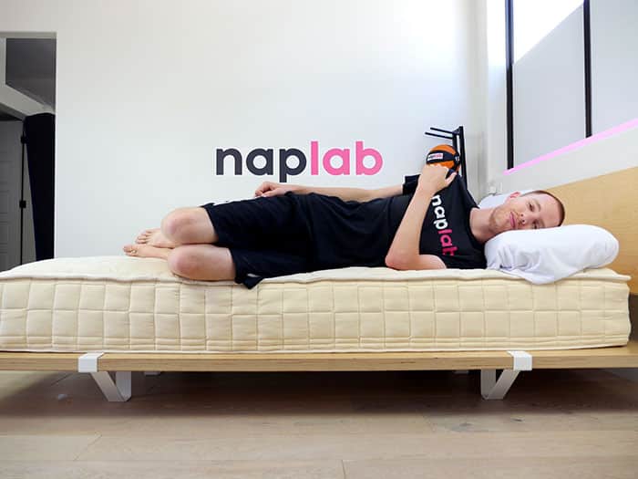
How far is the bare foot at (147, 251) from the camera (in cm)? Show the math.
Endpoints: (123, 248), (169, 254)
Physical size ≈ 19.3 cm
Size in the image = √((169 − 123)² + (254 − 248)²) = 46 px
Focal length ≈ 440 px
Distance from the camera = focal length × physical size ÷ size in the image = 440 × 19.3 ÷ 46 = 184.6 cm
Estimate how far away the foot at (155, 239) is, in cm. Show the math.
Endpoints: (136, 238), (175, 245)
Physical size ≈ 16.6 cm
Size in the image = √((175 − 136)² + (245 − 238)²) = 40 px
Distance from the camera = focal length × physical size ÷ size in the image = 440 × 16.6 ÷ 40 = 182.6 cm
